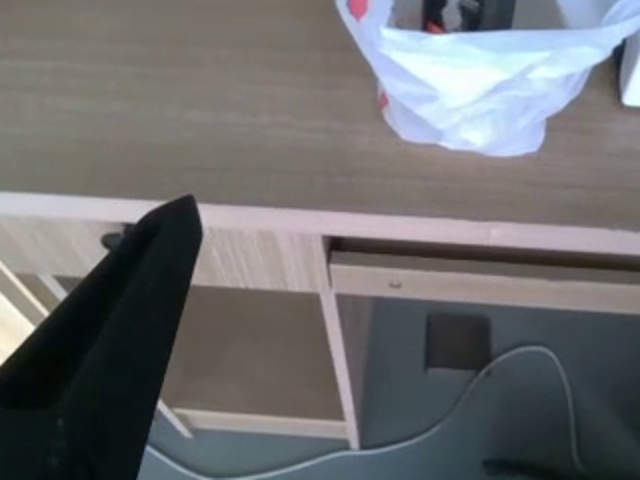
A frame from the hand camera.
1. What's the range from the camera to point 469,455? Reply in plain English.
Somewhere near 103 centimeters.
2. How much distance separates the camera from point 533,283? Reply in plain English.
I'd say 53 centimeters.
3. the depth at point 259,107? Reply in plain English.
51 centimeters, roughly.
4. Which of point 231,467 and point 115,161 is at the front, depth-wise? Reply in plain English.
The closer one is point 115,161.
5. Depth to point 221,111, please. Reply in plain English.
It's about 51 centimeters away.
